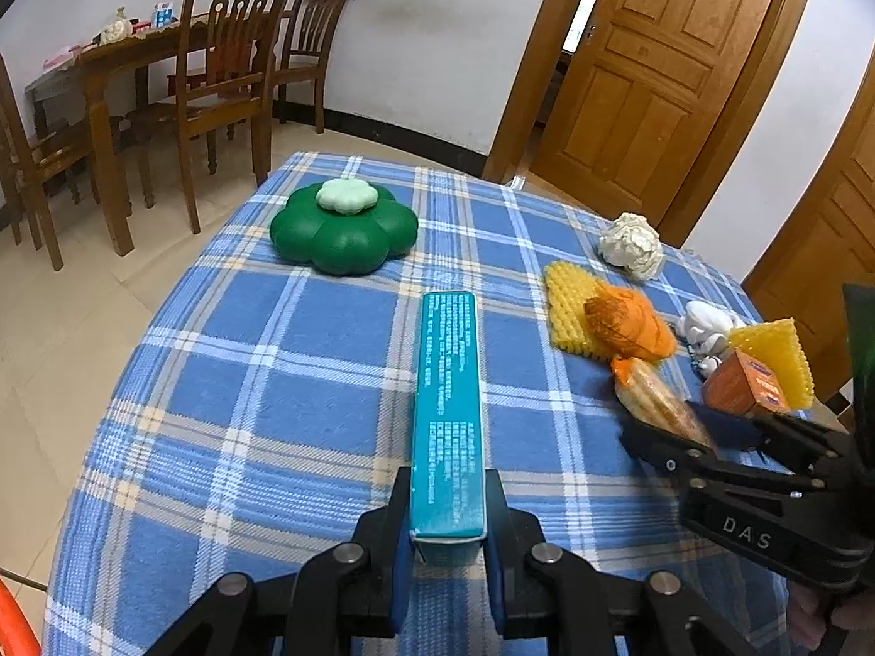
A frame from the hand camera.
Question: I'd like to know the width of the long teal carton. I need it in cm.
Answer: 2 centimetres

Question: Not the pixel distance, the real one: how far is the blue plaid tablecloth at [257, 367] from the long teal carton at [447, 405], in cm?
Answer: 11 centimetres

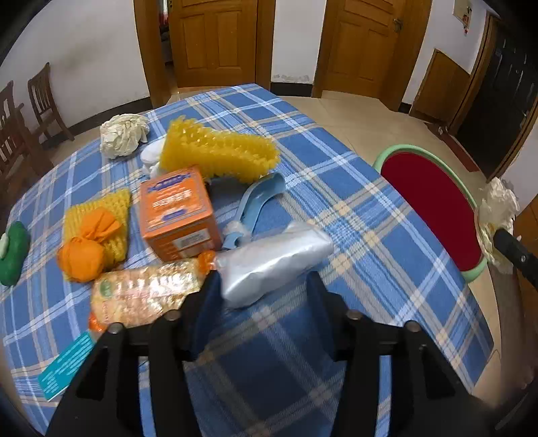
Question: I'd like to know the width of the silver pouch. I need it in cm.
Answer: 3 centimetres

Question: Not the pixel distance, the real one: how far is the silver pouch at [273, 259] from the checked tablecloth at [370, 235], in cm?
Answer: 10 centimetres

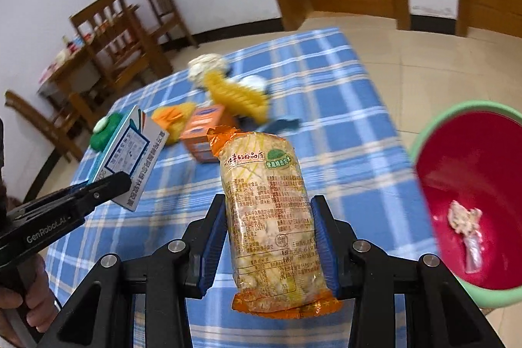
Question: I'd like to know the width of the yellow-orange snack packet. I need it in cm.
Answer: 4 centimetres

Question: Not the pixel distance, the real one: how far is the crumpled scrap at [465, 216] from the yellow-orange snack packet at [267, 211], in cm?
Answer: 43 centimetres

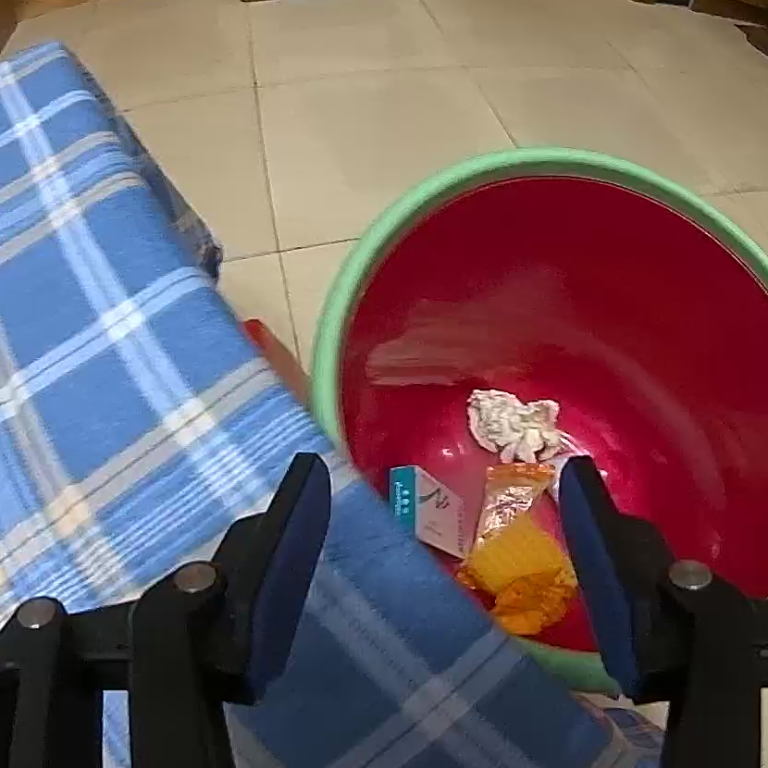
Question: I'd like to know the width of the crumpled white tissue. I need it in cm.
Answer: 7 centimetres

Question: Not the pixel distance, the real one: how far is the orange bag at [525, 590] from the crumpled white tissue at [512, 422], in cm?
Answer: 13 centimetres

